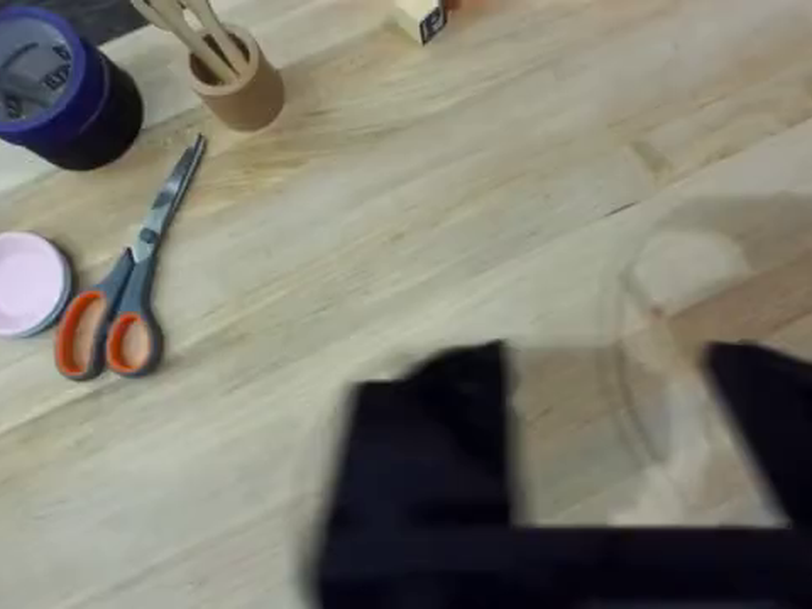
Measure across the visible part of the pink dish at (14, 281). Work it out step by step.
Physical size ≈ 8.1 cm
Edge pixels: (16, 232), (16, 337)
Apparent size = 337 - 232 = 105 px
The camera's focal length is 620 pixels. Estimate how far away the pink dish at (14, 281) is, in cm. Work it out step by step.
Distance from the camera = focal length · physical size / apparent size = 620 · 8.1 / 105 = 47.8 cm
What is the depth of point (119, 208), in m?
0.493
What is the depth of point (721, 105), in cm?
49.5
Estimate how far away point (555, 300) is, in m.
0.471
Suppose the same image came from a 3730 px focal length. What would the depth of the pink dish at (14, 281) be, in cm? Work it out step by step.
Distance from the camera = focal length · physical size / apparent size = 3730 · 8.1 / 105 = 287.7 cm
